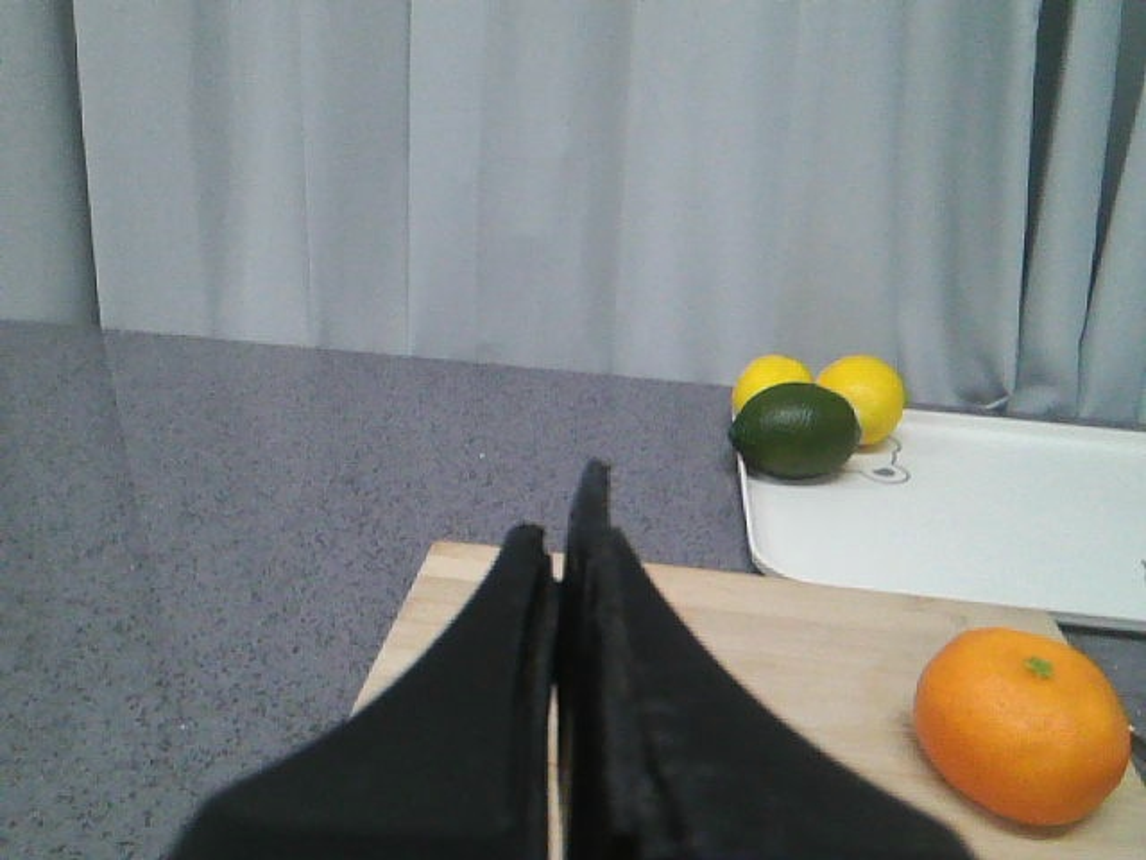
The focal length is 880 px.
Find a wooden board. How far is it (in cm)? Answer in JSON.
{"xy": [833, 658], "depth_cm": 42.1}
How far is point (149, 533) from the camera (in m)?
0.52
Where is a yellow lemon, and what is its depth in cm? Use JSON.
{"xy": [869, 384], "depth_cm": 65.0}
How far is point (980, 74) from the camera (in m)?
0.67
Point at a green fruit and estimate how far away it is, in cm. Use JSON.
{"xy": [797, 430], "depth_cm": 58.7}
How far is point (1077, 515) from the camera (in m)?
0.60
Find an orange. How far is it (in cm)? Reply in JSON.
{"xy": [1021, 721], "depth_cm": 32.4}
